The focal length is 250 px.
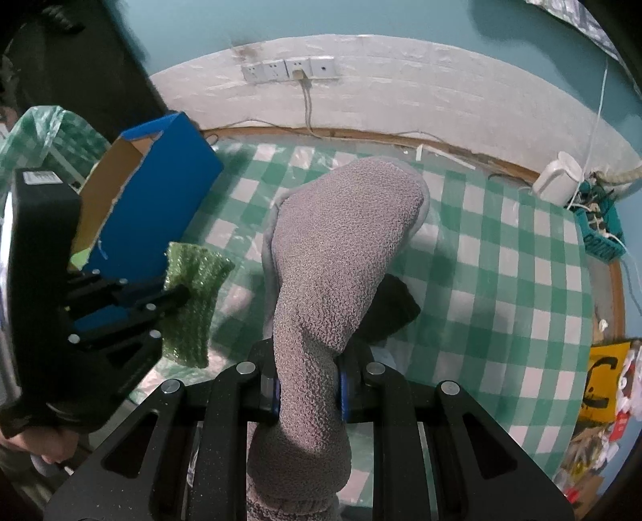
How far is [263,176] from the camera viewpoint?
0.322 meters

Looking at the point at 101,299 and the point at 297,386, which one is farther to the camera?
the point at 101,299

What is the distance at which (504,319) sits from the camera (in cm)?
21.0

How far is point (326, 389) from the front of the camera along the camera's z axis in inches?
3.01

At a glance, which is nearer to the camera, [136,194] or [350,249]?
[350,249]

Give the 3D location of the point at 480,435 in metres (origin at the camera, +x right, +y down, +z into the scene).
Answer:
(0.049, 0.051, 0.045)

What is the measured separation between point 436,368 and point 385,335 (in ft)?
0.227

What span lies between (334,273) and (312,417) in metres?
0.055

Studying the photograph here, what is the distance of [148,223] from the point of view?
0.779 ft

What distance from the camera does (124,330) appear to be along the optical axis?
0.359ft

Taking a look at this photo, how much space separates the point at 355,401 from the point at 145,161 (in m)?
0.284

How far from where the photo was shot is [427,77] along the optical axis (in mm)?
523

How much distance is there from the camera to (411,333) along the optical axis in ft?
0.758

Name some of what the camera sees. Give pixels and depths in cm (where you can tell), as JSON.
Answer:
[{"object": "white adapter", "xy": [557, 182]}, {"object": "grey knitted sock-like cloth", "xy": [341, 255], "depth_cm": 10.0}, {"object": "cable", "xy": [307, 103]}, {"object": "green cloth", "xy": [192, 301], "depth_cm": 18.0}, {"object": "teal basket", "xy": [601, 228]}]

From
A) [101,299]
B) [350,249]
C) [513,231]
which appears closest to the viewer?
[350,249]

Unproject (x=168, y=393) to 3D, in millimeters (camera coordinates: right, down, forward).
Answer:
(-46, 44, 62)

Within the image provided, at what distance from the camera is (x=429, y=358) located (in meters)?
0.216

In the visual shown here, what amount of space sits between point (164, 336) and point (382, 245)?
169mm
